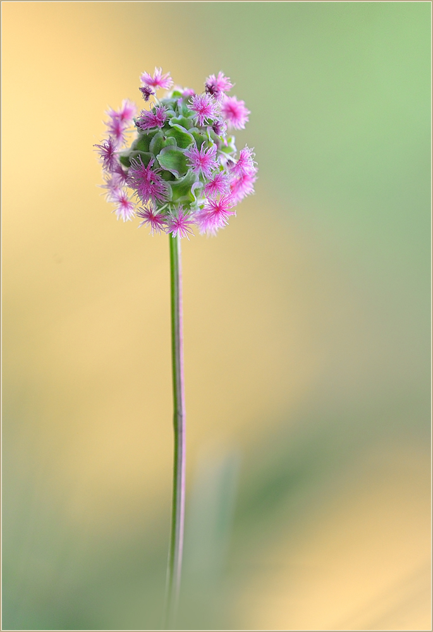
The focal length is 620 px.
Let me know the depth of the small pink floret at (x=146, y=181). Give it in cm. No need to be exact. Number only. 5
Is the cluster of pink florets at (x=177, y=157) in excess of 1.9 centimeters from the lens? Yes
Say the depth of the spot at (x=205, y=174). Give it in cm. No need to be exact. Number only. 5
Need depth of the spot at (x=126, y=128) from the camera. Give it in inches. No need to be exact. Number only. 2
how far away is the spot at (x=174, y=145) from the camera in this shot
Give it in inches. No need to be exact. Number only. 2
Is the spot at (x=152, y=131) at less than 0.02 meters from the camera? No
